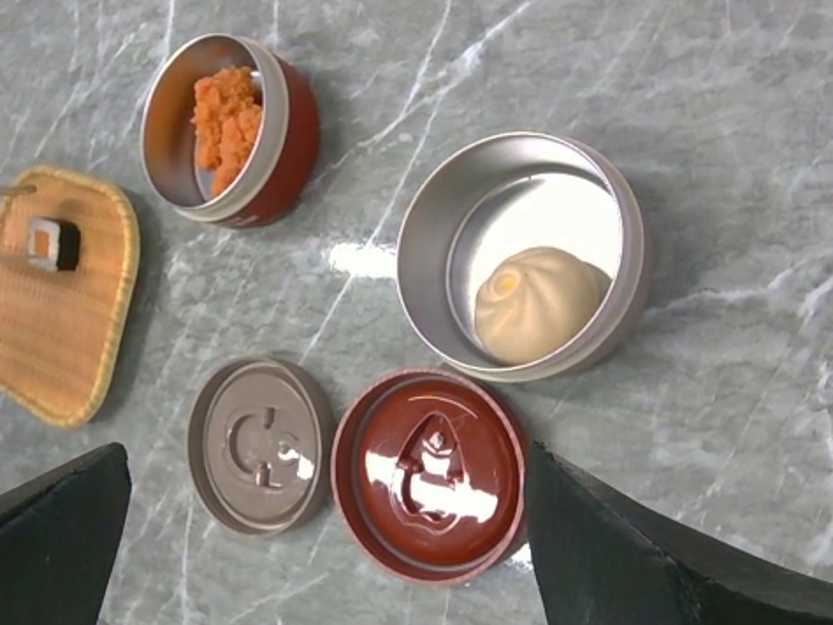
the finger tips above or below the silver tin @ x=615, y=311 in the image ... Below.
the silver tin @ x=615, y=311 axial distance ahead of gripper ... 13.0 centimeters.
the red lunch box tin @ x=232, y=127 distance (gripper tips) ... 32.9 centimeters.
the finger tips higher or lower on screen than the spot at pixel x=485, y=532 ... Higher.
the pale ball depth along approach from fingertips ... 14.2 centimeters.
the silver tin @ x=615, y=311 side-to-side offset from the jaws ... 11.9 centimeters right.
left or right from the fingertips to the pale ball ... Right.
